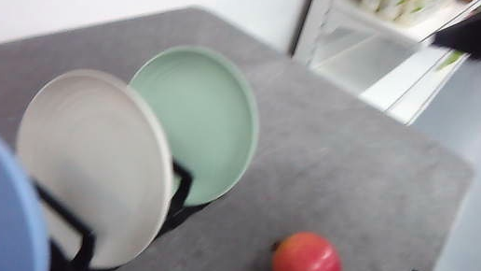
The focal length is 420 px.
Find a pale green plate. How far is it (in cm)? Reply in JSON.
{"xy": [199, 95], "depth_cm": 56.1}
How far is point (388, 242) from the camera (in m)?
0.652
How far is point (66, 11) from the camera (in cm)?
83.6
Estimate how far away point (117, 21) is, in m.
0.947
